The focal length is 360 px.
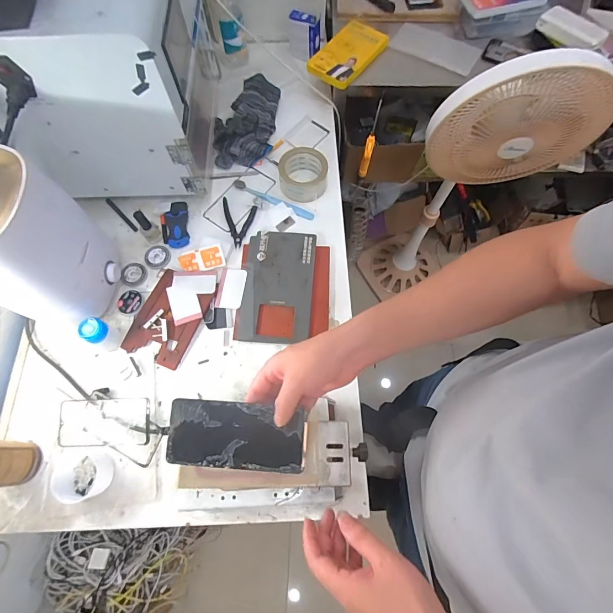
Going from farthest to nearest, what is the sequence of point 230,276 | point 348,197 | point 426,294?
point 348,197 → point 230,276 → point 426,294

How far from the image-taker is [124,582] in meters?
0.870

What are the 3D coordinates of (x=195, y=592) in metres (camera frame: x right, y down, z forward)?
(-0.333, 0.860, 1.078)

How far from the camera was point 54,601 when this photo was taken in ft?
2.919

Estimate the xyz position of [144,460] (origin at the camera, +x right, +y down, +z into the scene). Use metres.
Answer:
(-0.252, 0.240, 0.557)

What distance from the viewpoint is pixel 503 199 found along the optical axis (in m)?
1.416

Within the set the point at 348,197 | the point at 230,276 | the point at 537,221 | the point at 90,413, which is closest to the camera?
the point at 90,413

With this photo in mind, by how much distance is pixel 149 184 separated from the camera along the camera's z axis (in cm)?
69.0

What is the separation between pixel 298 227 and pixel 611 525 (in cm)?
62.0

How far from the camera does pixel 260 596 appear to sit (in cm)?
108.0

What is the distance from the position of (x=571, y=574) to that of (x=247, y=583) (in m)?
1.154

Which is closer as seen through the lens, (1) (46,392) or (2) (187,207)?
(1) (46,392)

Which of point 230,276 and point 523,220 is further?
point 523,220

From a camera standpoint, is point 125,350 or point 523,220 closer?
point 125,350

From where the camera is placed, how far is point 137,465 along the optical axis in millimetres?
559

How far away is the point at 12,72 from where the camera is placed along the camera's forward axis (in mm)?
476

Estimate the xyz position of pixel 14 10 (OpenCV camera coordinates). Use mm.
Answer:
(-371, -375, 454)

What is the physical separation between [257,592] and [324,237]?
108.2cm

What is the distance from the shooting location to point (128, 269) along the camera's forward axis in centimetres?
68.2

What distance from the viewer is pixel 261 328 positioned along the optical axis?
64.2cm

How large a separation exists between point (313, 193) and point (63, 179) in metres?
0.469

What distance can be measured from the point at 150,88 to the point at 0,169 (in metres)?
0.223

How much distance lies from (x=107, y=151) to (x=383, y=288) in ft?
3.568
